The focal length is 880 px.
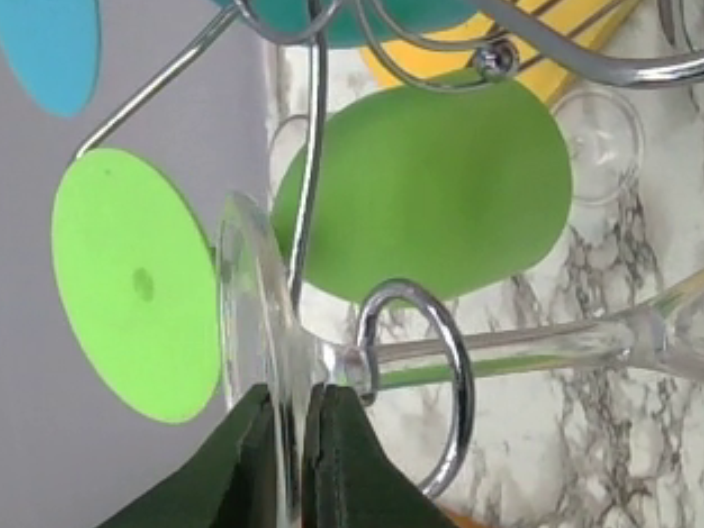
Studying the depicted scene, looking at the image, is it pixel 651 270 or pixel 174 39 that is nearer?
pixel 651 270

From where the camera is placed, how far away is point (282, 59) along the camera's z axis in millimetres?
737

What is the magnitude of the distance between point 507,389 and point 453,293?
30.9cm

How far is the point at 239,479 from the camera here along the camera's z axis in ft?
0.325

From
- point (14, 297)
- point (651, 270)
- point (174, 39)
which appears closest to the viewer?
point (651, 270)

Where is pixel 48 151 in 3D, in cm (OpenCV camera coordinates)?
(-22.7, -8.4, 65.7)

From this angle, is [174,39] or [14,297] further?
[174,39]

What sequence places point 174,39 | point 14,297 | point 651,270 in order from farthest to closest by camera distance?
point 174,39 → point 14,297 → point 651,270

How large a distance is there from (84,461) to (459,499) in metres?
0.299

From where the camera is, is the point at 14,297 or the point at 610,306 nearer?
the point at 610,306

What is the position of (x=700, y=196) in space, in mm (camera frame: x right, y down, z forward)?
(184, -35, 468)

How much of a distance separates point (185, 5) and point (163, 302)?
0.539 m

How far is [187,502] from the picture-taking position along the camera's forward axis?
93 millimetres

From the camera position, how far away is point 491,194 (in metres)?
0.289

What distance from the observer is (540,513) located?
585 millimetres

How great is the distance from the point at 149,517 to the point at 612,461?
1.610 ft

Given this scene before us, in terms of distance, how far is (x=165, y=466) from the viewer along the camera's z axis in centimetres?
74.5

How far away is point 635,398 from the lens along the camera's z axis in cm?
51.6

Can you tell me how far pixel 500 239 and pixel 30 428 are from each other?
49.4 cm

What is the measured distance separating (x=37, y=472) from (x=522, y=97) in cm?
51.8

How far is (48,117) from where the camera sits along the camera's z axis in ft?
2.148

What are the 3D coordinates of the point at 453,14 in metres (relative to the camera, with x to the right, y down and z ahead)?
(0.038, -0.095, 0.340)

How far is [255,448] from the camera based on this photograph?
4.35 inches
